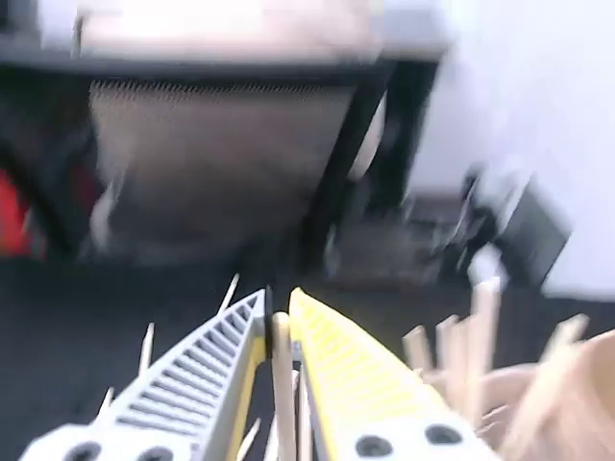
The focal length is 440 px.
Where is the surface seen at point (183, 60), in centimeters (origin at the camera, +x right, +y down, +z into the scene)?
(-11.6, -16.8, 44.5)

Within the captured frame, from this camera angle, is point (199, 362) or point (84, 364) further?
point (84, 364)

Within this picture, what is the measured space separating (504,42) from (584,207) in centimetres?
74.7

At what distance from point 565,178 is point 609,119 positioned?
24.5cm

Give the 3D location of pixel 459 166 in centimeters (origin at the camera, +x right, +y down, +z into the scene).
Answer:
(75.9, -27.3, 204.5)

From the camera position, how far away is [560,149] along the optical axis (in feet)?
4.652

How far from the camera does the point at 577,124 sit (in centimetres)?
133.2

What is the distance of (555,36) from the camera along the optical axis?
1.416 meters

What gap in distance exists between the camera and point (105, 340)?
0.426 m

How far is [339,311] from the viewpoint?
0.473m

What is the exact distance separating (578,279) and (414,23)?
1.138 m

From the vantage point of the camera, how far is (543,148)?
4.956ft

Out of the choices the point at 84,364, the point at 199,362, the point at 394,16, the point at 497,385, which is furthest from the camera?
the point at 394,16

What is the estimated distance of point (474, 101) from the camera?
1873mm

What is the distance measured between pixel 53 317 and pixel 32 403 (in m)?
0.099

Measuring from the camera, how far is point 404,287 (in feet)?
1.671

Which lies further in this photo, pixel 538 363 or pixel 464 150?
pixel 464 150

